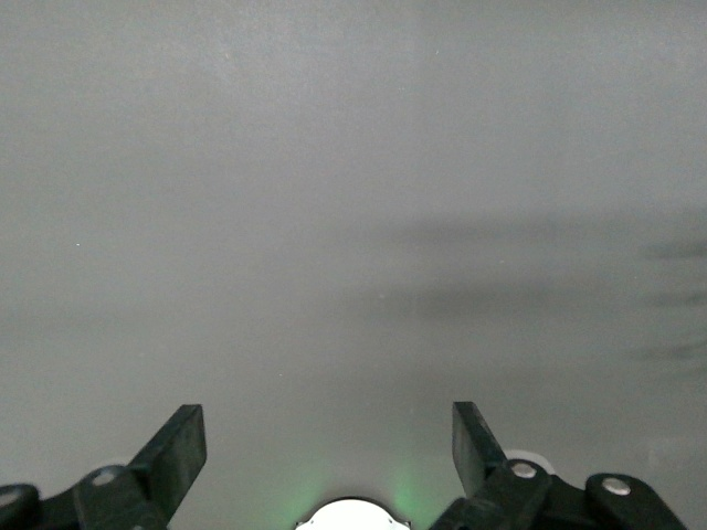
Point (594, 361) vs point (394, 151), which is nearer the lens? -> point (394, 151)
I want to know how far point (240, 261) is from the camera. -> 21.4 inches
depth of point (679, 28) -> 17.7 inches
